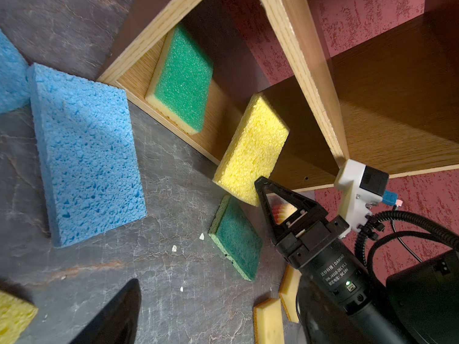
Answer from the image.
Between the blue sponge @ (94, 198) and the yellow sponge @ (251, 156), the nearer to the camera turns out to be the blue sponge.
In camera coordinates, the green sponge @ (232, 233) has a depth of 30 cm.
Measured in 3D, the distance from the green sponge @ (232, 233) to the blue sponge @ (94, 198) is 19 cm.
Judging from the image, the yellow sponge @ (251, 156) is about 12 cm long.
